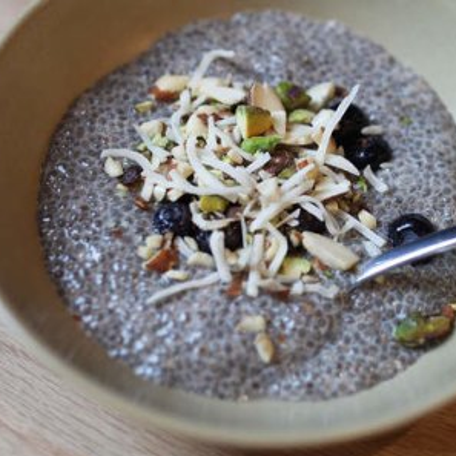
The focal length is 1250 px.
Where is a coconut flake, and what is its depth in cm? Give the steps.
Position in the image: (335, 125)
Edges: (317, 160), (356, 85)
Size in the image = √((356 − 317)² + (160 − 85)²) = 85 px
Real size ≈ 2.5 cm
Distance = focal length × real size / size in the image = 1250 × 2.5 / 85 = 36.8 cm
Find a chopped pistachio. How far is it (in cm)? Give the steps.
Position in the image: (422, 329)
Edges: (393, 335), (452, 324)
Size in the image = √((452 − 393)² + (335 − 324)²) = 60 px
Real size ≈ 1.6 cm
Distance = focal length × real size / size in the image = 1250 × 1.6 / 60 = 33.3 cm
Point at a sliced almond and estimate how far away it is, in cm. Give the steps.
Position in the image: (330, 252)
Edges: (303, 238), (355, 264)
Size in the image = √((355 − 303)² + (264 − 238)²) = 58 px
Real size ≈ 1.6 cm
Distance = focal length × real size / size in the image = 1250 × 1.6 / 58 = 34.5 cm
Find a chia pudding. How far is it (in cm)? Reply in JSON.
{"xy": [232, 220], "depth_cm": 34.8}
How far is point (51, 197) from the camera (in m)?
0.36
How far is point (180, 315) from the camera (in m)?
0.34
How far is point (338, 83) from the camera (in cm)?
39.1
